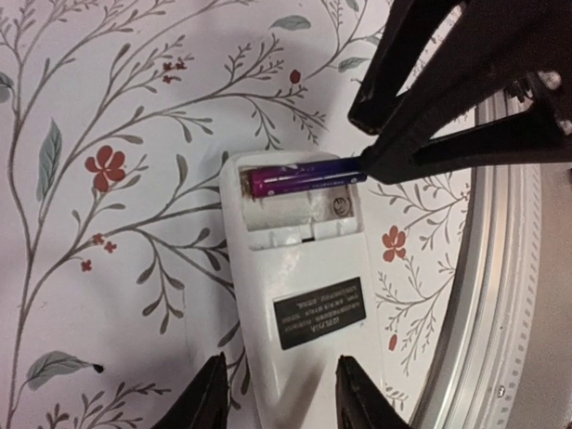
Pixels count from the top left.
1. Which one is more in the foreground, the point at <485, 152> or the purple battery seen at <303, 179>?
point at <485, 152>
2. Please give distance of the remote control seen at <303, 297> from the purple battery seen at <303, 179>. Use inches.
1.6
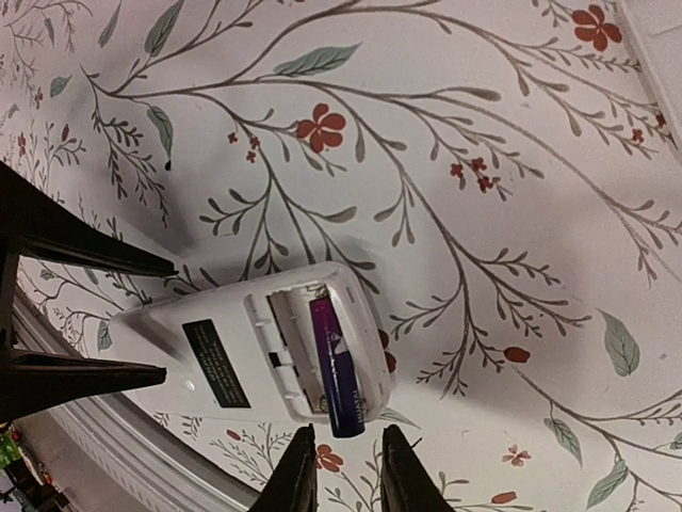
3. Please give distance of the point at <142, 309> from the battery seen at <339, 368>. Use inches.
3.6
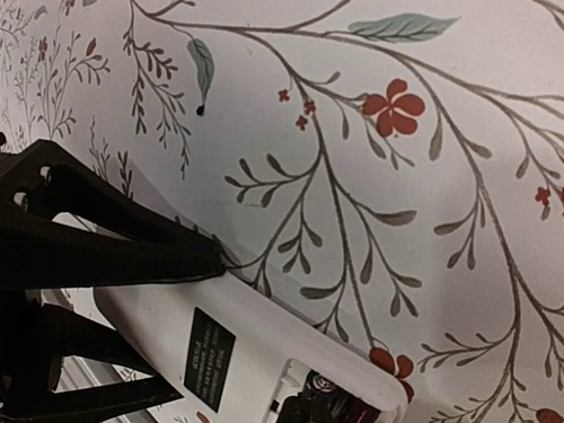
4. Please give distance of the point at <357, 376> from the batteries seen at <357, 415>. Use inches.
0.5
